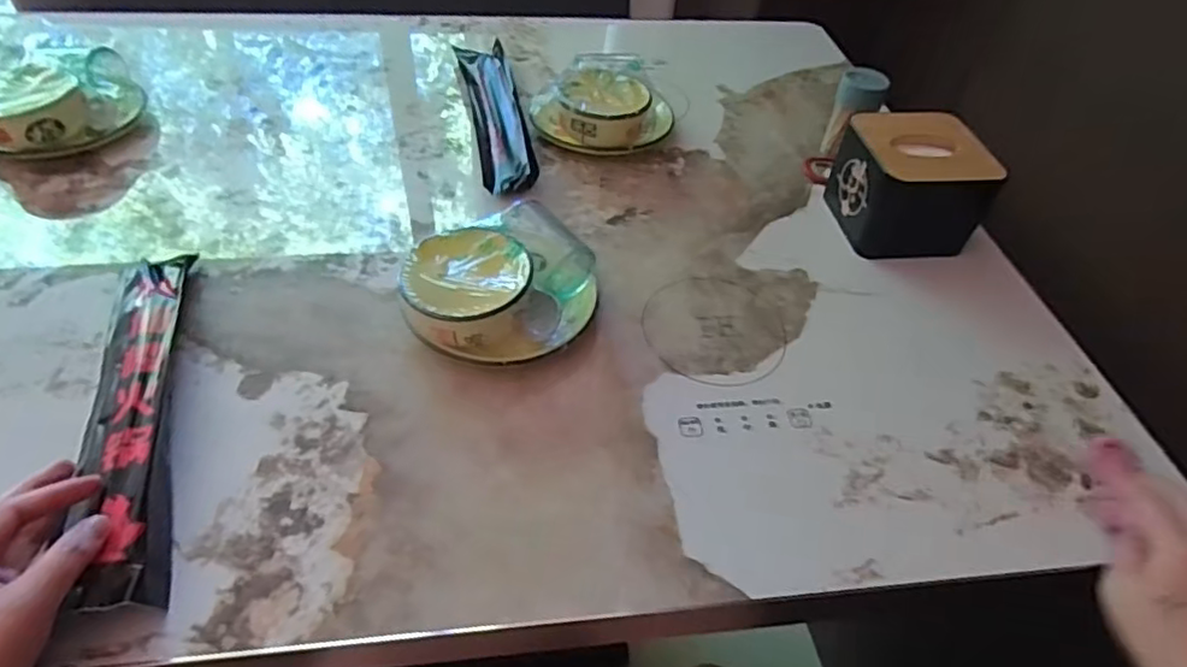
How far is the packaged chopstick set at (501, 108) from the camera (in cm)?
72.9
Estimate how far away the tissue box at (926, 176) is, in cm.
61.8
